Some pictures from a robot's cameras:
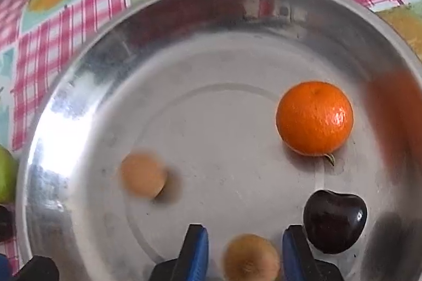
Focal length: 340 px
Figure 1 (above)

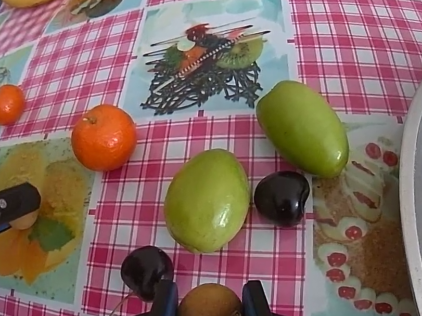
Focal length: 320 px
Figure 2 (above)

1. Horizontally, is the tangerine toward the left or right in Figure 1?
right
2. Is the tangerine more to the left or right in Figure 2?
left
